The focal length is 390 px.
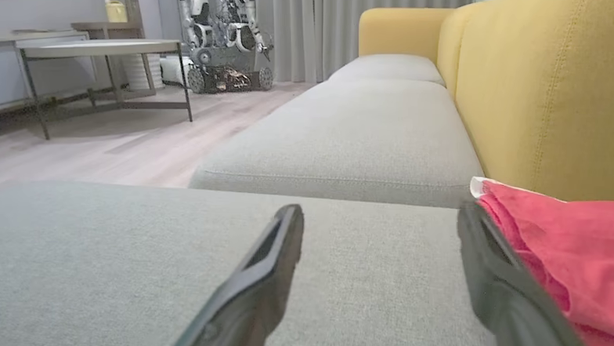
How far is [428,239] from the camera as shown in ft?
1.219

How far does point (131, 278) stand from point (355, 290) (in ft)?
0.625

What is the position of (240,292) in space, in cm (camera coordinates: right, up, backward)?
(-1.3, -2.4, -7.9)

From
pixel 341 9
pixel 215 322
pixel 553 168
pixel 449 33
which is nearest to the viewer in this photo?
pixel 215 322

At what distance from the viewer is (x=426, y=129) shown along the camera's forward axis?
84.7 centimetres

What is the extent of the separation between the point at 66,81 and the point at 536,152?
2910mm

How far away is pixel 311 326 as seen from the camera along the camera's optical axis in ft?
0.900

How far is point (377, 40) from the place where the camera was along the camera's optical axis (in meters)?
2.851

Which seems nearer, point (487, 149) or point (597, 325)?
point (597, 325)

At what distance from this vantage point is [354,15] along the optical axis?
3.637 m

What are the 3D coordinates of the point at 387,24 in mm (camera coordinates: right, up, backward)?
(582, 1078, -2784)

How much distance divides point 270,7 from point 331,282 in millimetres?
3900

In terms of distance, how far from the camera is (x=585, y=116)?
0.472m

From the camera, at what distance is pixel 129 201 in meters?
0.521

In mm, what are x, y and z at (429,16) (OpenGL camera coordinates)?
(858, 1102, -2647)

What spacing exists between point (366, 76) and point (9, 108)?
2004mm

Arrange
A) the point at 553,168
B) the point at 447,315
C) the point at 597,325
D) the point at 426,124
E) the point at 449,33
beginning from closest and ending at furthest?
the point at 597,325, the point at 447,315, the point at 553,168, the point at 426,124, the point at 449,33

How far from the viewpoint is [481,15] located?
3.714 ft

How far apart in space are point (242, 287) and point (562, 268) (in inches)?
7.65

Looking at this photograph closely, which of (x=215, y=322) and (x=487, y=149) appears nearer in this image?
(x=215, y=322)

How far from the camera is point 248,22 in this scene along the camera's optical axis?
11.405 feet

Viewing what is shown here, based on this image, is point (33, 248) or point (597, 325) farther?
point (33, 248)

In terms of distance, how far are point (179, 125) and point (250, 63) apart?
1300 millimetres
